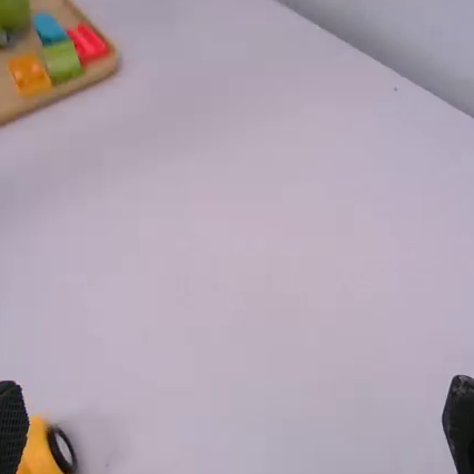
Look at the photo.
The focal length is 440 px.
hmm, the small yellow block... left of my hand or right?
Left
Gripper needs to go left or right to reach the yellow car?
Left
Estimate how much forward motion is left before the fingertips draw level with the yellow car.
~7.7 centimetres
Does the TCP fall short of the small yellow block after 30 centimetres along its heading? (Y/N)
Y
